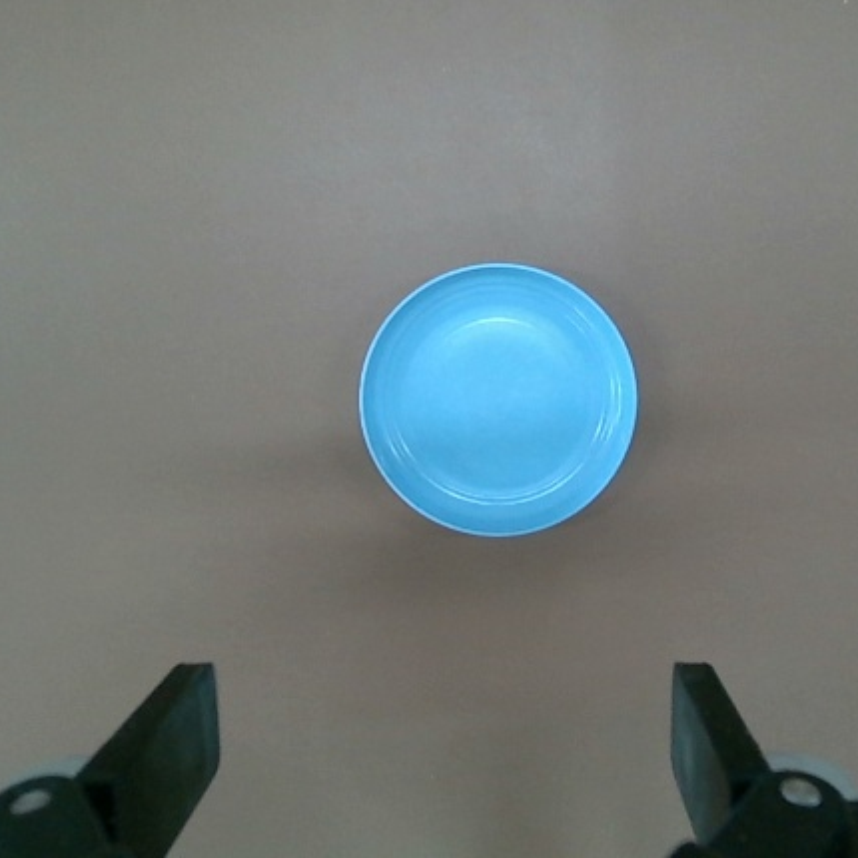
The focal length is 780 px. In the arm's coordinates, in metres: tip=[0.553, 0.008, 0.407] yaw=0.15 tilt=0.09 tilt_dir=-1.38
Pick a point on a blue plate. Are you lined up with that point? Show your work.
Blue plate: at (499, 374)
Where the gripper would land: (479, 373)
Gap right in the picture ≈ 0.014 m
Gap up in the picture ≈ -0.001 m
Picture right, in the arm's axes = (cos(yaw), sin(yaw)) = (cos(0.15), sin(0.15)) = (0.989, 0.149)
Picture up, in the arm's axes = (-sin(yaw), cos(yaw)) = (-0.149, 0.989)
Move = gap right · picture right + gap up · picture up = 0.014 · (0.989, 0.149) + (-0.001) · (-0.149, 0.989) = (0.014, 0.001) m
Goal = tip + move = (0.553, 0.008) + (0.014, 0.001) = (0.567, 0.009) m
Distance to move = √(0.014² + 0.001²) = 0.014 m
Lined up (within 0.02 m)? 0.014 < 0.02, so yes
